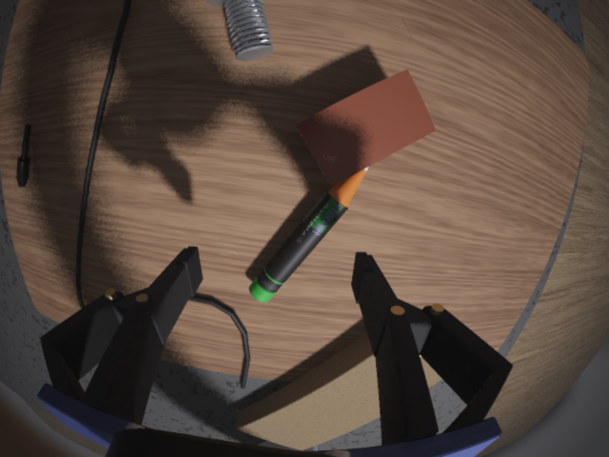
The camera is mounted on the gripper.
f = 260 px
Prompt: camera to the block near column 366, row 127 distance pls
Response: ~11.1 centimetres

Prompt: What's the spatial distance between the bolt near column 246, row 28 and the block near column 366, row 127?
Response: ~7.4 centimetres

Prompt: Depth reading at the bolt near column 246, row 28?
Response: ~9.6 centimetres

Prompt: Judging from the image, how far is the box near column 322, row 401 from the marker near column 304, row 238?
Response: ~15.6 centimetres

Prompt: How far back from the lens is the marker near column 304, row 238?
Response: ~14.8 centimetres

